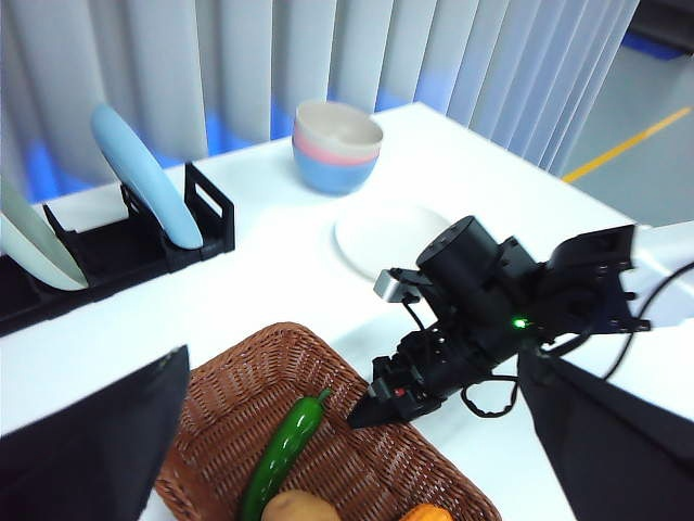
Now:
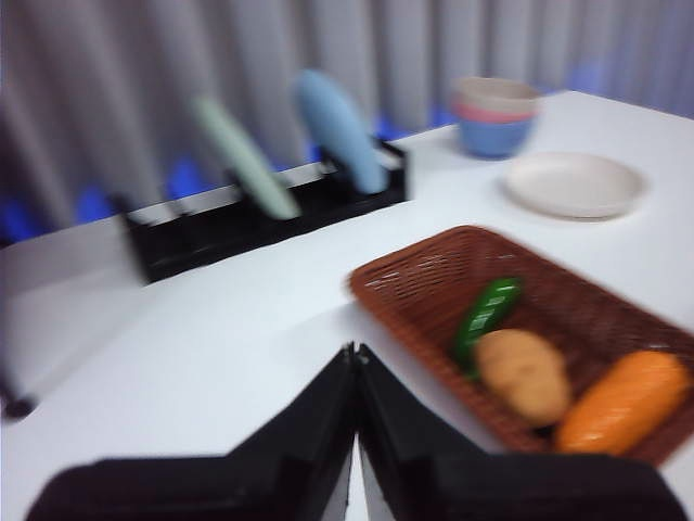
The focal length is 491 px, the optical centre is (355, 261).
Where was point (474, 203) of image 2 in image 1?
[303, 258]
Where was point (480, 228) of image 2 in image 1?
[298, 326]
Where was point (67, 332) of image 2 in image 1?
out of view
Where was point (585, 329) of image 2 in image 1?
[382, 454]
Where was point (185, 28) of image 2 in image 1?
out of view
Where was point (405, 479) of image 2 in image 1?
on the gripper
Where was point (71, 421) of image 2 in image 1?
out of view
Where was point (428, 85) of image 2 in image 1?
[269, 93]
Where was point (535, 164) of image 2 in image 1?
[369, 209]
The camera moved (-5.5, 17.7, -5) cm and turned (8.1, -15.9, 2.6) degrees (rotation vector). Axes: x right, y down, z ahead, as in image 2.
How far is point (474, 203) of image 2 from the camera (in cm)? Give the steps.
In image 1: (303, 258)
Lens distortion: small
Without the rotation = (303, 258) rotated by (-8.1, 15.9, -2.6) degrees = (442, 328)
Shift in y = 328 - 203 = 125 px
Pixels from centre = 328 - 261 = 67 px
Depth = (focal length * move down - pixels from centre * move ahead) / shift = (491 * 17.7 - 67 * (-5)) / 125 = (8690.7 - (-335)) / 125 = 9025.7 / 125 = 72.2 cm
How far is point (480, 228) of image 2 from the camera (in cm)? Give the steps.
In image 1: (298, 326)
Lens distortion: small
Without the rotation = (298, 326) rotated by (-8.1, 15.9, -2.6) degrees = (441, 399)
Shift in y = 399 - 228 = 171 px
Pixels from centre = 399 - 261 = 138 px
Depth = (focal length * move down - pixels from centre * move ahead) / shift = (491 * 17.7 - 138 * (-5)) / 171 = (8690.7 - (-690)) / 171 = 9380.7 / 171 = 54.9 cm
